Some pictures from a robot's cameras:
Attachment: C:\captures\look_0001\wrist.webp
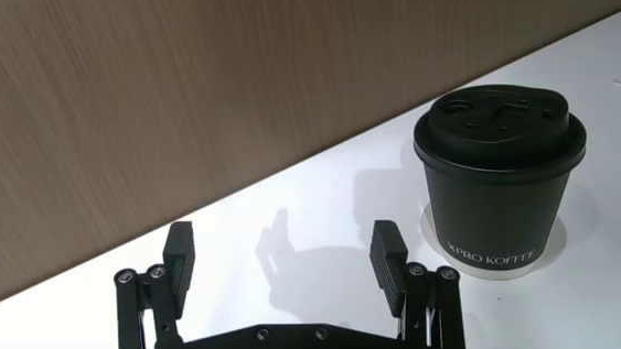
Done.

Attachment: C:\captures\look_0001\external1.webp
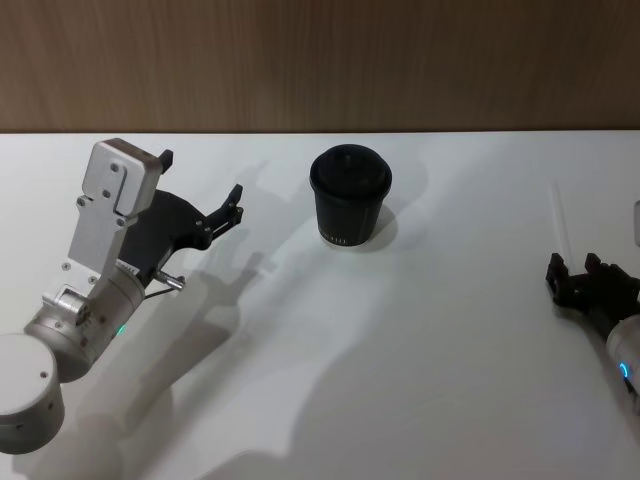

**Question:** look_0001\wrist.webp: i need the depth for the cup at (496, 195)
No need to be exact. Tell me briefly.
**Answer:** In camera coordinates, the cup at (496, 195) has a depth of 0.23 m.

